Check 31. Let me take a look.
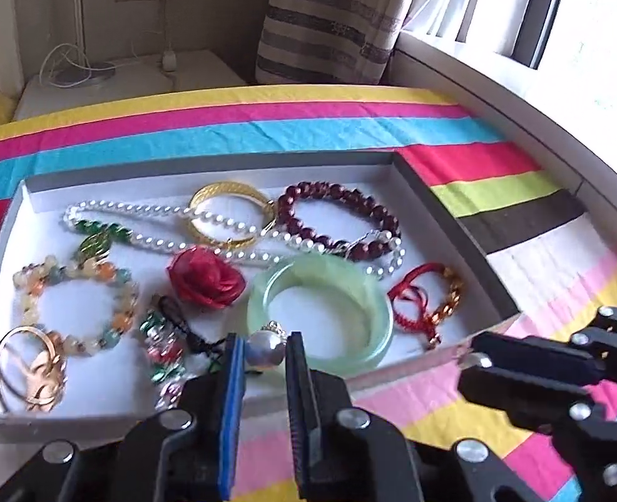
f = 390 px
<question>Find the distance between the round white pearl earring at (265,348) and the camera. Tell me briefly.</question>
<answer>Around 12.3 centimetres.</answer>
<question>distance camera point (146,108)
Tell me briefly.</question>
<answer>Roughly 35.4 centimetres.</answer>
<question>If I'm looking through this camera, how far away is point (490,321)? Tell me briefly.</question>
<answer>Around 22.6 centimetres.</answer>
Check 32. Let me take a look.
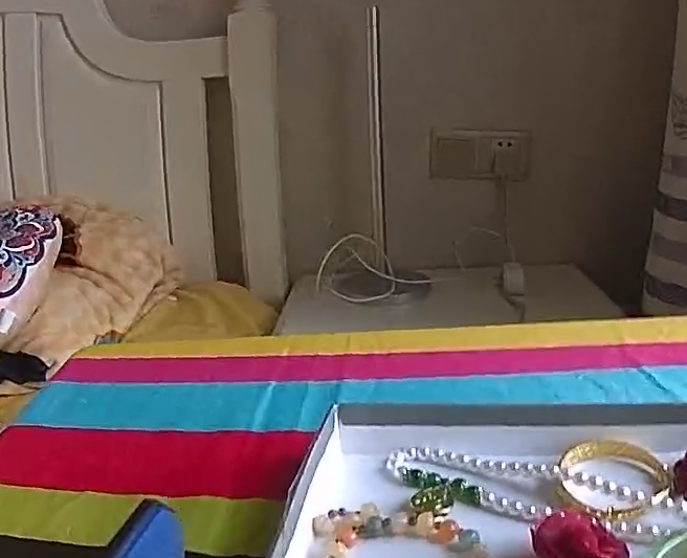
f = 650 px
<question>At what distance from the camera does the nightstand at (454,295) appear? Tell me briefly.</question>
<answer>The depth is 99.8 centimetres.</answer>
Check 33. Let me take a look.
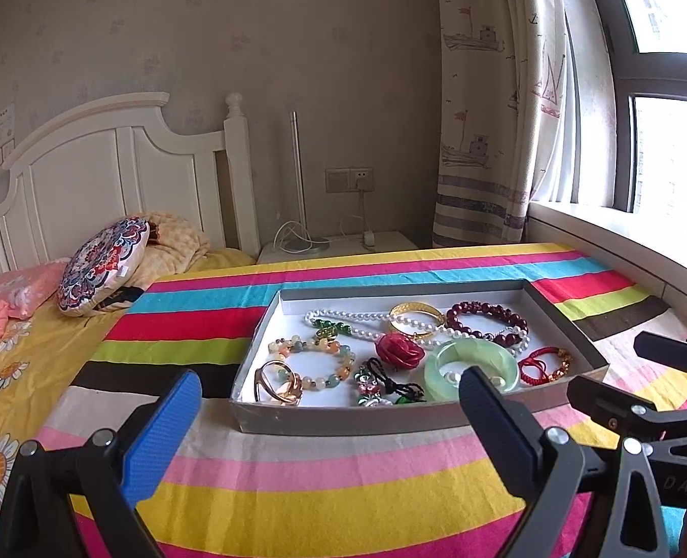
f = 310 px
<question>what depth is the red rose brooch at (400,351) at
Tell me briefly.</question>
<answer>24.1 centimetres.</answer>
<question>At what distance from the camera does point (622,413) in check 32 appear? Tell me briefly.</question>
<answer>It's roughly 31.1 centimetres from the lens.</answer>
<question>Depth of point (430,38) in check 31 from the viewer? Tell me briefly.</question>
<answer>That's 62.1 centimetres.</answer>
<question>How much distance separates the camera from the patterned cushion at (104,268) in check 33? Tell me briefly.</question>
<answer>It's 62.2 centimetres away.</answer>
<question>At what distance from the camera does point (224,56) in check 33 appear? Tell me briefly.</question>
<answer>Estimated at 84.6 centimetres.</answer>
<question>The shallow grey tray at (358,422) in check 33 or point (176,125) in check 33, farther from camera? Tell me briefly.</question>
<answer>Point (176,125) in check 33 is farther.</answer>
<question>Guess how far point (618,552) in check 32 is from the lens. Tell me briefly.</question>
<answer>It's roughly 22.2 centimetres from the lens.</answer>
